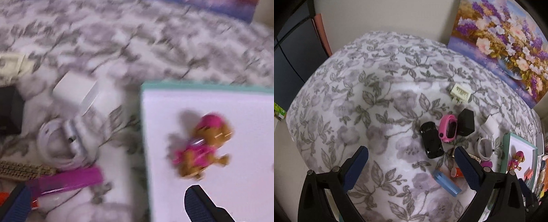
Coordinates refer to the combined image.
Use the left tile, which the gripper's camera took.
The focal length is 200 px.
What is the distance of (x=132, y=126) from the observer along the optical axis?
232 mm

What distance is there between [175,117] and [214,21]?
0.292 metres

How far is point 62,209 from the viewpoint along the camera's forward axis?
17.2 cm

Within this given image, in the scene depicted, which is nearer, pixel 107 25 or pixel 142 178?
pixel 142 178

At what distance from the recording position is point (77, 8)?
36.2 cm

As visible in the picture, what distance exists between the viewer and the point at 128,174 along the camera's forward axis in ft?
0.661

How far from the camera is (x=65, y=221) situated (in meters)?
0.166

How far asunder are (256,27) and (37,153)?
568 millimetres

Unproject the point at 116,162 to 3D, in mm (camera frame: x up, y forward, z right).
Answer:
(-55, 206, -22)

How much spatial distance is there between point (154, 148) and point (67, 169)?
0.096 metres

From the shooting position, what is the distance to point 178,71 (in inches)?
11.37

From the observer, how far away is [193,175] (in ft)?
0.631

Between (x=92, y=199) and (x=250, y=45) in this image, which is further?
(x=250, y=45)

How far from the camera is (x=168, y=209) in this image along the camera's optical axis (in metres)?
0.184

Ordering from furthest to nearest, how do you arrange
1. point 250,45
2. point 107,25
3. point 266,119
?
point 250,45 → point 107,25 → point 266,119

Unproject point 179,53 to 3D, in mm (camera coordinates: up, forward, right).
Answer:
(94, 312, 70)

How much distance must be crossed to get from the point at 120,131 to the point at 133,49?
14.3 cm
